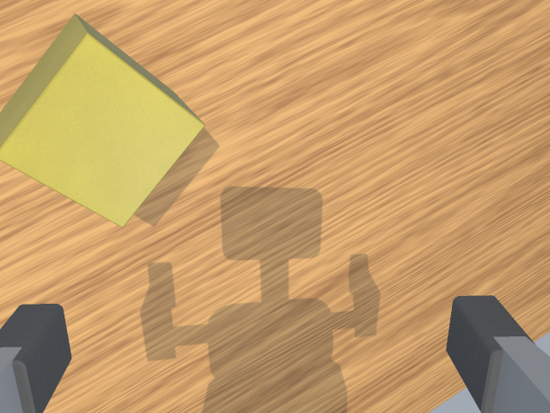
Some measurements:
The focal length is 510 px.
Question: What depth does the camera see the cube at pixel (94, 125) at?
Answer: ~6.9 inches

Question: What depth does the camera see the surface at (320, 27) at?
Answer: ~9.9 inches

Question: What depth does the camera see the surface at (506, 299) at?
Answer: ~16.7 inches

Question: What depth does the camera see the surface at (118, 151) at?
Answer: ~7.2 inches

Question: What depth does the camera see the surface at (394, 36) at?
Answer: ~10.6 inches

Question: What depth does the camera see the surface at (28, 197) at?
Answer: ~9.0 inches

